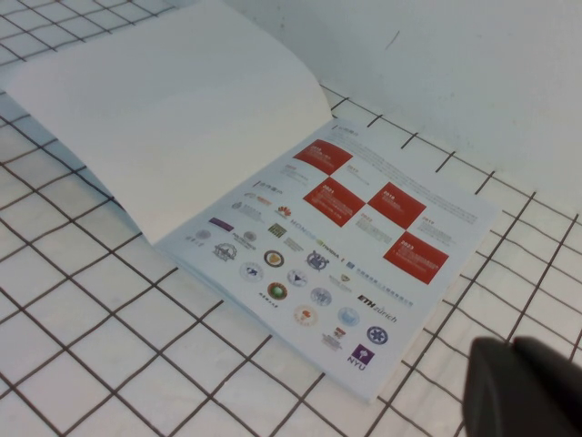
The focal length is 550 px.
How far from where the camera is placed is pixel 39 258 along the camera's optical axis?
0.423 meters

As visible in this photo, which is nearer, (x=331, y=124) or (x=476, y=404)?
(x=476, y=404)

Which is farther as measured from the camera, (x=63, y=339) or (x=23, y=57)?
(x=23, y=57)

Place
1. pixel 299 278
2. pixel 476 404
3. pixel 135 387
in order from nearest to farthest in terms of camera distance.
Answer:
pixel 476 404
pixel 135 387
pixel 299 278

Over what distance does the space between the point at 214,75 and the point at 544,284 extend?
15.03 inches

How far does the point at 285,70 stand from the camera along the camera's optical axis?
0.616 m

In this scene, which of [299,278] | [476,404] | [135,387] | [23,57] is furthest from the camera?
[23,57]

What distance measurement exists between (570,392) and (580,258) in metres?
0.520

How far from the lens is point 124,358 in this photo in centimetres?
38.0

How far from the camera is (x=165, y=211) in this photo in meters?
0.469

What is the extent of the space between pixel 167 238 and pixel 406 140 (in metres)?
0.317

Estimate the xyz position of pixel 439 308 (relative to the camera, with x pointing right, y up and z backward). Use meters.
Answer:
(0.132, -0.070, -0.466)

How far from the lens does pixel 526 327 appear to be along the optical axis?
0.472 m

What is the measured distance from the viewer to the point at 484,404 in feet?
0.339

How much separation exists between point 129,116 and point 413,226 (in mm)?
284

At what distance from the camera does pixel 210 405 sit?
1.210 ft

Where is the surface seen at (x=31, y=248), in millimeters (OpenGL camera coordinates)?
(-196, -17, -428)

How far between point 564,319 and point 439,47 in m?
0.302

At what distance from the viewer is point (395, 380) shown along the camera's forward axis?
40.8cm

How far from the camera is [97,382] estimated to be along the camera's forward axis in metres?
0.365

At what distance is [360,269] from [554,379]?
0.380 metres

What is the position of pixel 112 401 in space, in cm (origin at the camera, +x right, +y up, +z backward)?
(-11.1, -11.5, -35.8)

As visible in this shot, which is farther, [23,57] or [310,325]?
[23,57]
